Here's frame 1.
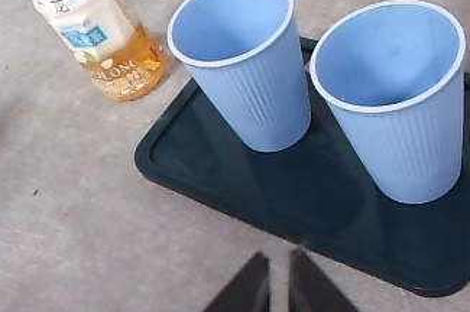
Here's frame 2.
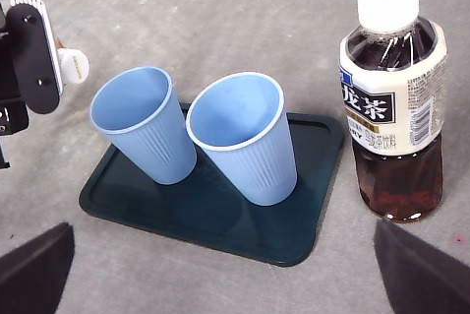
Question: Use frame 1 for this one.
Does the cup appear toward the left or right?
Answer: right

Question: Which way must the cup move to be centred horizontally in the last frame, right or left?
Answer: right

